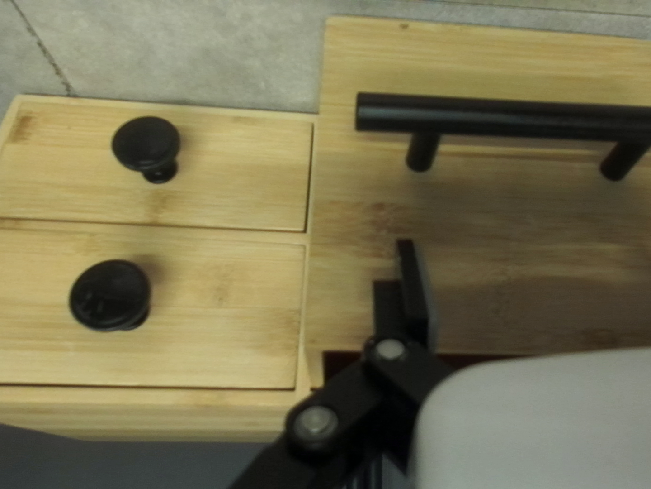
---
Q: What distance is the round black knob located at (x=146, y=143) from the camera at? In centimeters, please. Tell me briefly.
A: The depth is 22.8 centimeters.
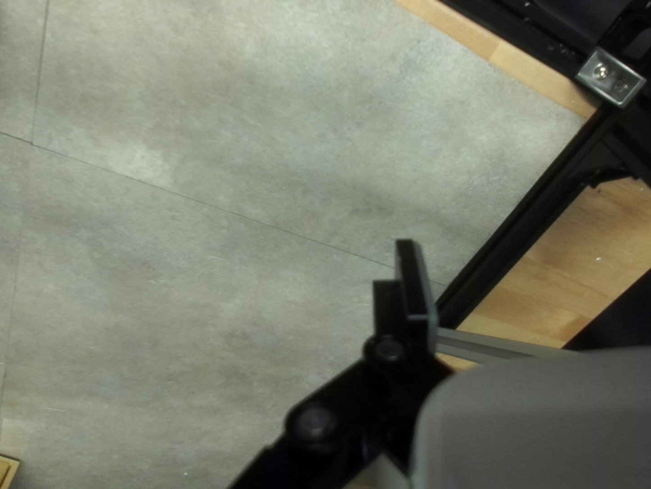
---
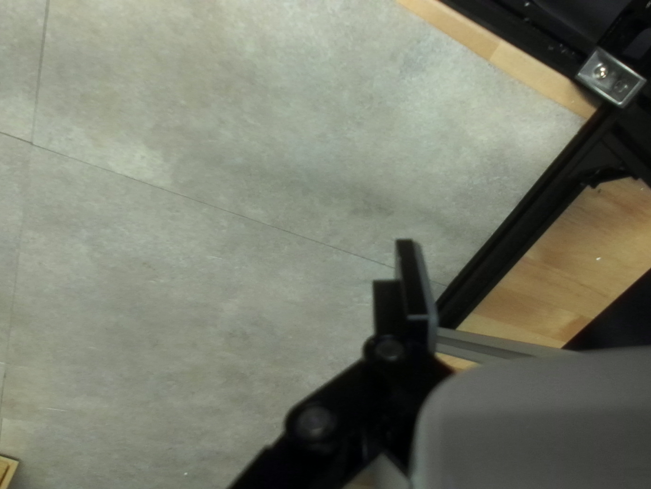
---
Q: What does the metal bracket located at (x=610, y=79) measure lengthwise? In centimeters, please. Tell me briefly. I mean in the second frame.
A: About 3.5 centimeters, I think.
